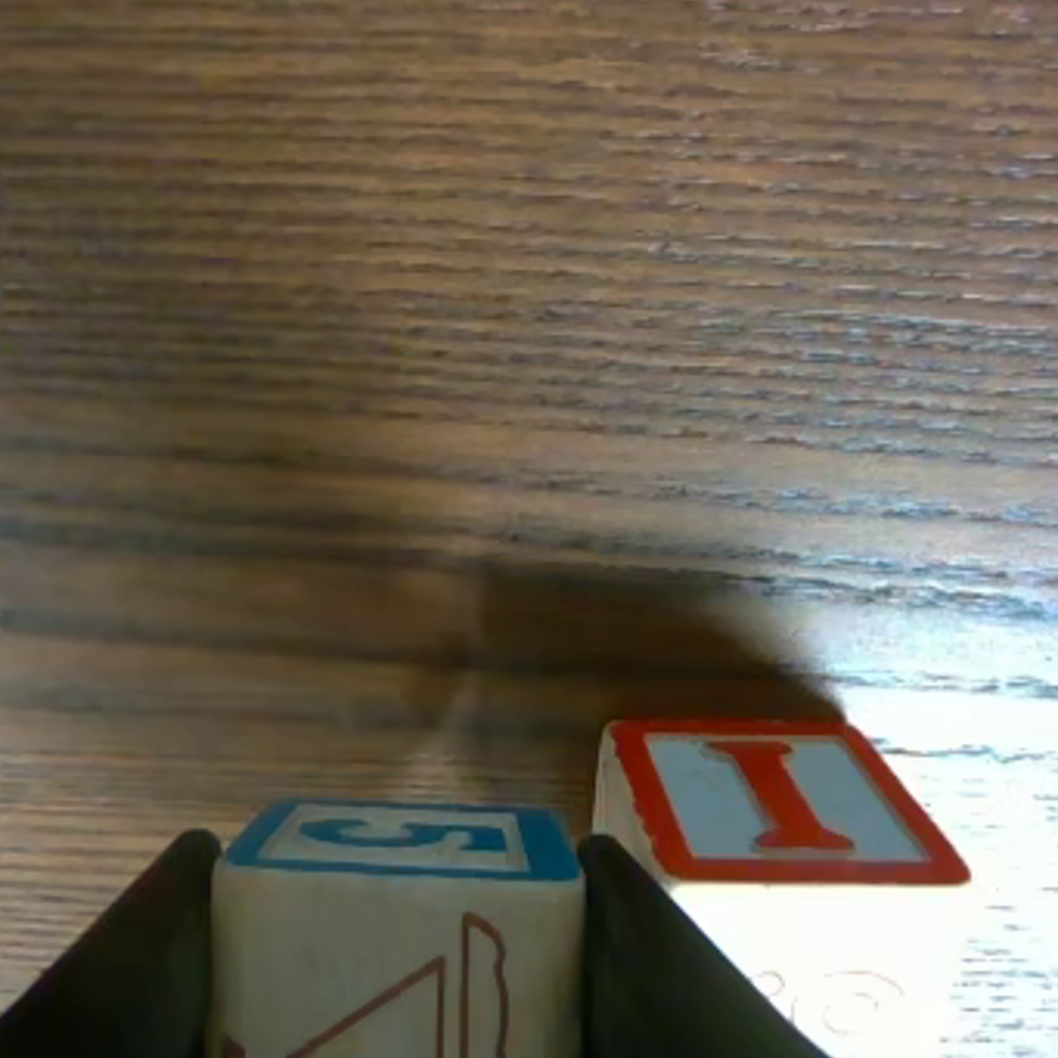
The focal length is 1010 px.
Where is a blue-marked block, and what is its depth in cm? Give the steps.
Location: (376, 839)
Edges: (241, 834), (569, 845)
Size in the image = √((569 − 241)² + (845 − 834)²) = 328 px
Real size ≈ 2.8 cm
Depth = focal length × real size / size in the image = 1010 × 2.8 / 328 = 8.6 cm
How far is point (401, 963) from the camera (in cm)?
7.6
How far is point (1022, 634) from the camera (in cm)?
11.5
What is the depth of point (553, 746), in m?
0.120
